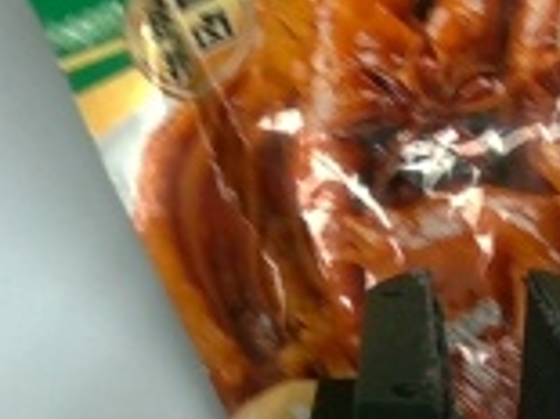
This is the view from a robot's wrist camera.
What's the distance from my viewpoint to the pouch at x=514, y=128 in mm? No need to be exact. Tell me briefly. Depth: 142 millimeters.
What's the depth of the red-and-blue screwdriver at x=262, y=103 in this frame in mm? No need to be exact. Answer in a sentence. I don't see the red-and-blue screwdriver anywhere in the frame.
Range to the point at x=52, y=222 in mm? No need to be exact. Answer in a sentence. The camera is 163 millimeters from the point at x=52, y=222.
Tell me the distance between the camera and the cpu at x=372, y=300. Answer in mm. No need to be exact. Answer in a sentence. No cpu in view, so I can't say.
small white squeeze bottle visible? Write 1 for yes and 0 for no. 0
